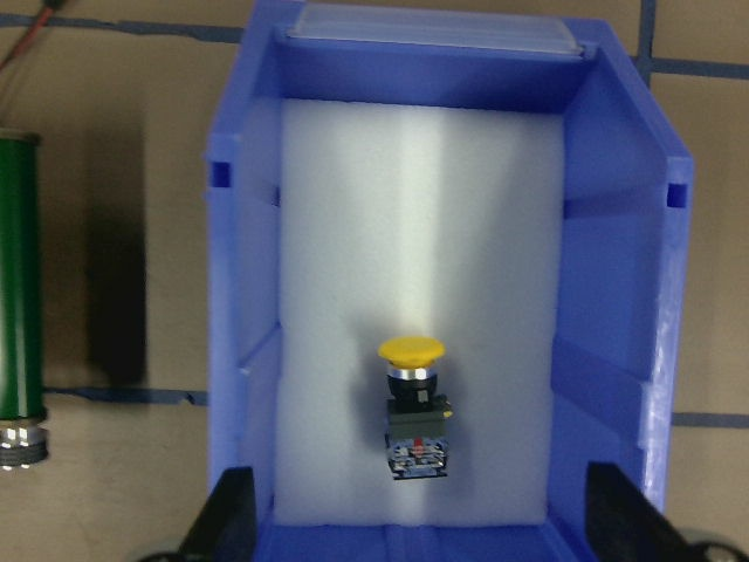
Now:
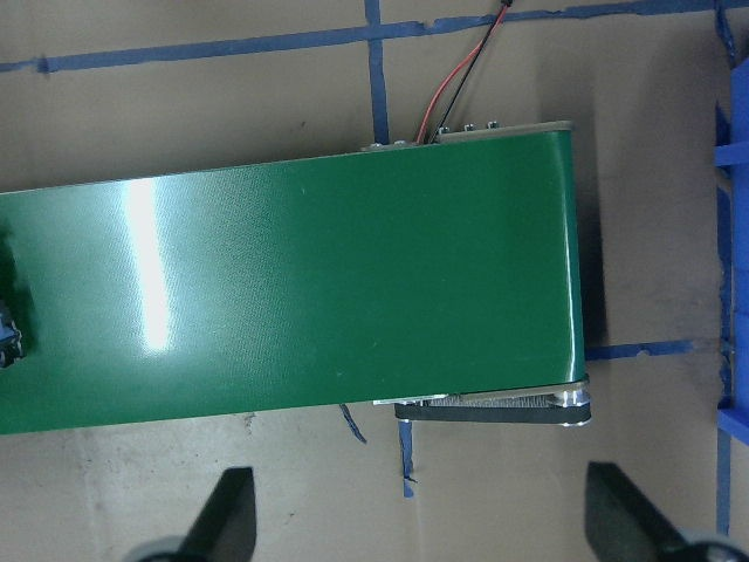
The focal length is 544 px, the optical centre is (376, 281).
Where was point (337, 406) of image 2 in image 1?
out of view
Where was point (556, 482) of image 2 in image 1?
[87, 534]
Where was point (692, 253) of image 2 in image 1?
hidden
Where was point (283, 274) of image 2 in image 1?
out of view
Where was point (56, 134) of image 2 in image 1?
out of view
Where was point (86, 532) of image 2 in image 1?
out of view
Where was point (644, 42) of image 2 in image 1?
[200, 68]
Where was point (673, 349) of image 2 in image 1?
hidden
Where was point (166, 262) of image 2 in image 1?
out of view
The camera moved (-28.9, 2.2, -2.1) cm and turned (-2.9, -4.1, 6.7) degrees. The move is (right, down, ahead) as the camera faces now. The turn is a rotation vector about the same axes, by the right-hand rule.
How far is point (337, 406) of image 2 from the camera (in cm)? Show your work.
Same point in image 1: out of view, so can't triangulate
Estimated depth ≈ 41.3 cm
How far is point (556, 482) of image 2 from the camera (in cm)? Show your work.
Same point in image 1: (87, 534)
Lens distortion: small
With the camera's turn undone = (87, 534) rotated by (2.9, 4.1, -6.7) degrees = (169, 522)
Parallax in x = 169 − 556 = -387 px
Pixels from centre = 169 − 376 = -207 px
Depth = (focal length × move right − pixels from centre × move ahead) / parallax = (544 × (-28.9) − (-207) × (-2.1)) / (-387) = (-15721.6 − 434.7) / (-387) = -16156.3 / (-387) = 41.7 cm
